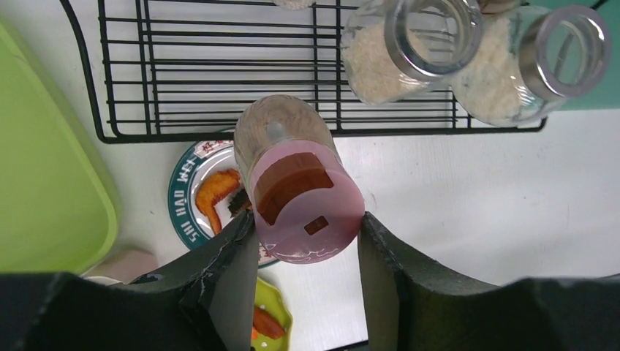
Which object, the jar at x=303, y=183 or the rack at x=220, y=66, has more distance to the camera? Tell me briefly. The rack is more distant.
Looking at this photo, is the point at x=95, y=183 or the point at x=447, y=77 farther from where the picture was taken? Tell me briefly. The point at x=95, y=183 sits farther back.
Depth-wise, which is further back, the point at x=242, y=243 or the point at x=42, y=262? Tell me briefly. The farther one is the point at x=42, y=262.
Could you estimate how far the point at x=63, y=14 is from the camera? Round it. Tell me briefly. Its depth is about 39 centimeters.
What's the depth of the point at x=523, y=172 in this frame? Round it. Tell me briefly. The point at x=523, y=172 sits about 53 centimeters away.
At what distance from the camera does the point at x=371, y=194 appear? Round it. Tell me briefly. It's about 49 centimeters away.
Between the rack at x=220, y=66 and the jar at x=303, y=183, what's the distance? Round it. Tell me briefly. Best guess: 36 centimeters.
